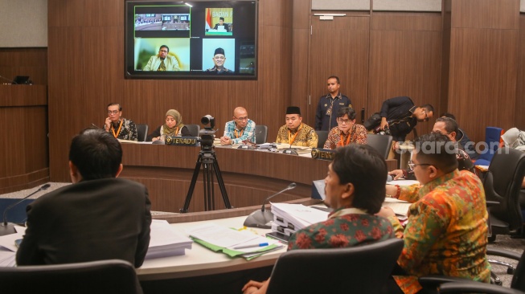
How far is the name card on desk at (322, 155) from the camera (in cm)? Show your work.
Edges: (311, 152), (333, 155)
Real size ≈ 18.7 cm
Size in pixels = √((333 - 311)² + (155 - 152)²) = 22 px
Focal length ≈ 580 px
Distance from the camera = focal length · real size / size in pixels = 580 · 18.7 / 22 = 493.0 cm
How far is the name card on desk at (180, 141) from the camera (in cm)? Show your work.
Edges: (164, 140), (199, 141)
Real size ≈ 35.4 cm
Size in pixels = √((199 - 164)² + (141 - 140)²) = 35 px
Distance from the camera = focal length · real size / size in pixels = 580 · 35.4 / 35 = 586.6 cm
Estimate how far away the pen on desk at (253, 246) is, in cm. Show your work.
Edges: (233, 248), (268, 243)
Real size ≈ 13.5 cm
Size in pixels = √((268 - 233)² + (248 - 243)²) = 35 px
Distance from the camera = focal length · real size / size in pixels = 580 · 13.5 / 35 = 223.7 cm
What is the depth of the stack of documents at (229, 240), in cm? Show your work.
Edges: (189, 230), (282, 247)
Real size ≈ 37.2 cm
Size in pixels = √((282 - 189)² + (247 - 230)²) = 95 px
Distance from the camera = focal length · real size / size in pixels = 580 · 37.2 / 95 = 227.1 cm
